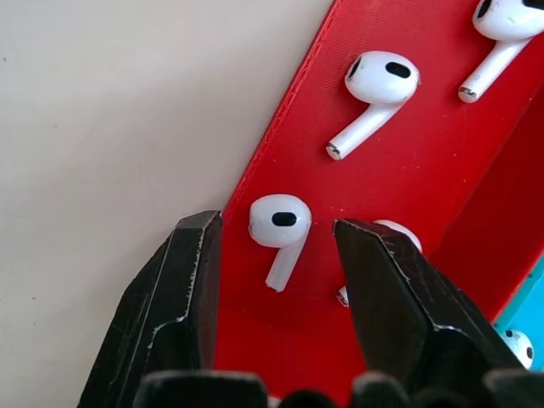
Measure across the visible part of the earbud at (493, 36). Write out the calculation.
Physical span ≈ 1.7 cm
Edge pixels: (473, 16), (515, 57)
Apparent span = √((515 - 473)² + (57 - 16)²) = 59 px
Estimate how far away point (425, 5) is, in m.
0.105
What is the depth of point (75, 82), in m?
0.098
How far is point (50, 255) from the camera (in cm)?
10.8
